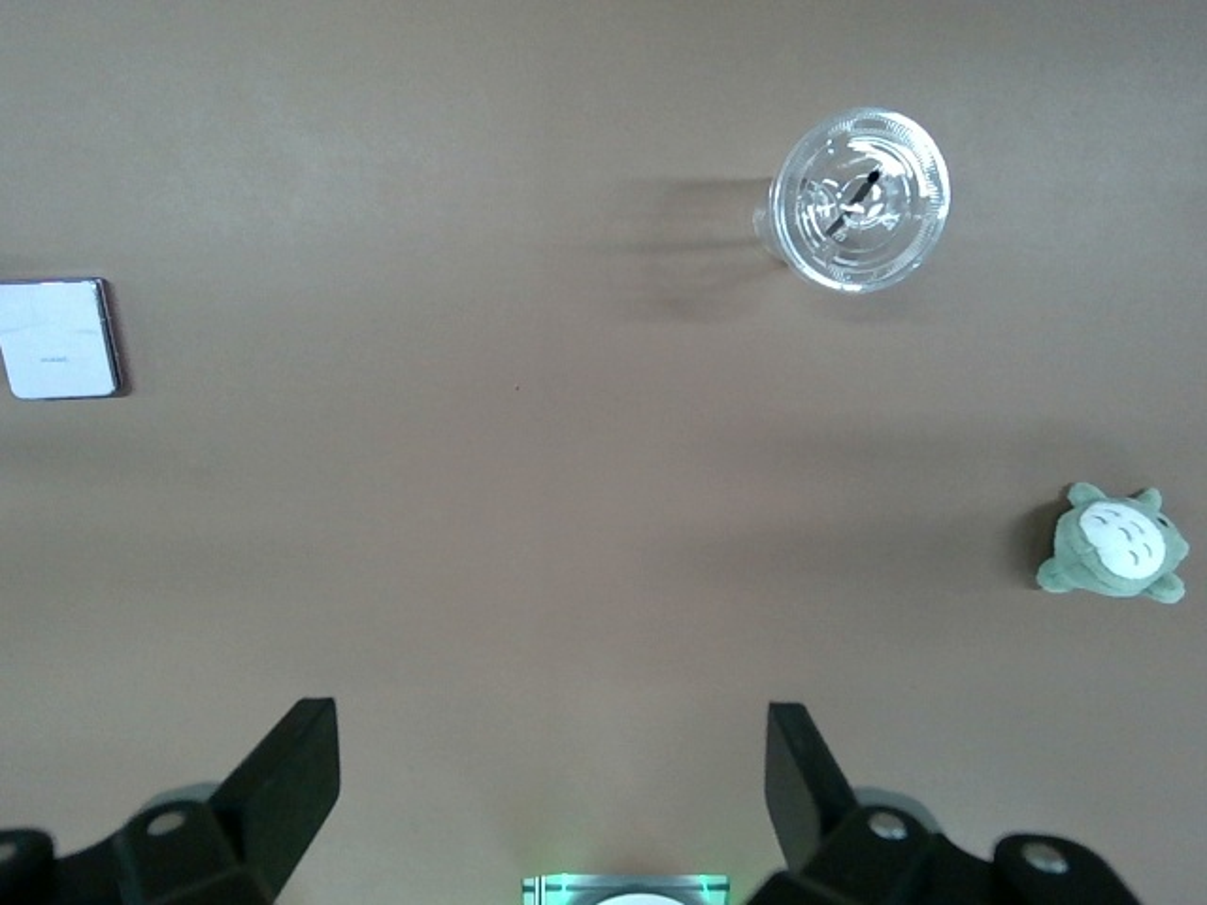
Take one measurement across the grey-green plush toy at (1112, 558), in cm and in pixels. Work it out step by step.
Actual span ≈ 7.7 cm
Endpoints: (1109, 595), (1119, 497)
Span in pixels = √((1119 − 1109)² + (595 − 497)²) = 99 px
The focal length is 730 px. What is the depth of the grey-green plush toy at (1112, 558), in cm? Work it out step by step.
Distance = focal length × actual span / span in pixels = 730 × 7.7 / 99 = 56.8 cm
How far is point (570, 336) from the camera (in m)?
0.560
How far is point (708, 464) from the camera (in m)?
0.589
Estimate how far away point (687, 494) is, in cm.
59.5
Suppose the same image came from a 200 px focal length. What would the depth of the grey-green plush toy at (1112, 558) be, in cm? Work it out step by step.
Distance = focal length × actual span / span in pixels = 200 × 7.7 / 99 = 15.6 cm
